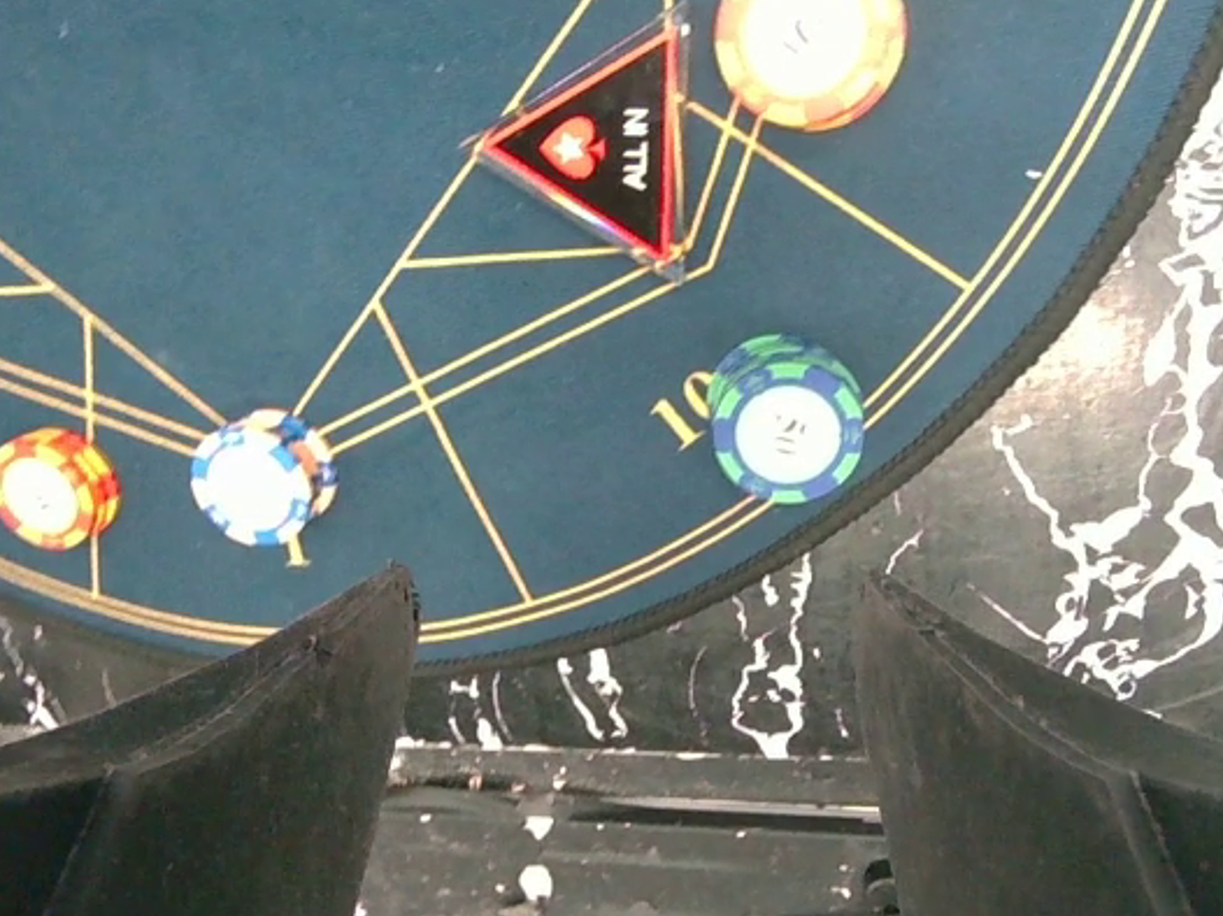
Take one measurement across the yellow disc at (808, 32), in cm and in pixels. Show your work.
True size ~ 4.3 cm
Edges: (717, 32), (905, 32)
Size in the image = 905 - 717 = 188 px
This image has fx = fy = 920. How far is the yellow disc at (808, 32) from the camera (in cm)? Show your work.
Distance = focal length * true size / size in the image = 920 * 4.3 / 188 = 21.0 cm
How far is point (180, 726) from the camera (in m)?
0.083
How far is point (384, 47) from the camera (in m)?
0.245
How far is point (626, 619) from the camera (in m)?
0.303
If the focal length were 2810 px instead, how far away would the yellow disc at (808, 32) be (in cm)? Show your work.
Distance = focal length * true size / size in the image = 2810 * 4.3 / 188 = 64.3 cm
